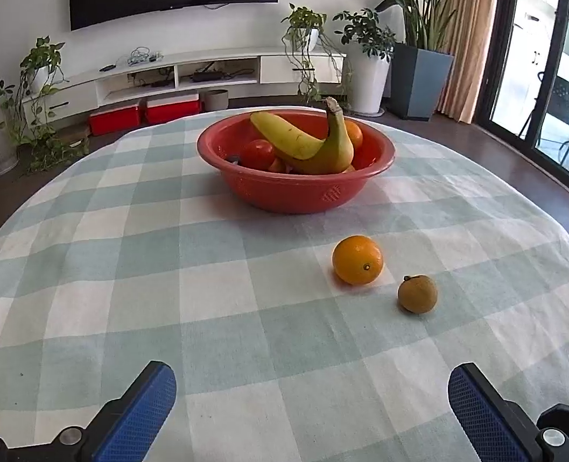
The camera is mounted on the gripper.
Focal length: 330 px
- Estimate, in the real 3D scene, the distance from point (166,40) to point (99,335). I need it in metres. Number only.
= 2.34
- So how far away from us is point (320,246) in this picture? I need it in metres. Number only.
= 0.29
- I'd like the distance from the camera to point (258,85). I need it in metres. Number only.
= 2.31
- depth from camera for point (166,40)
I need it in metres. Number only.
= 1.94
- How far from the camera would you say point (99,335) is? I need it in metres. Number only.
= 0.20
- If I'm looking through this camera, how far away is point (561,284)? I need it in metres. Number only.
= 0.25
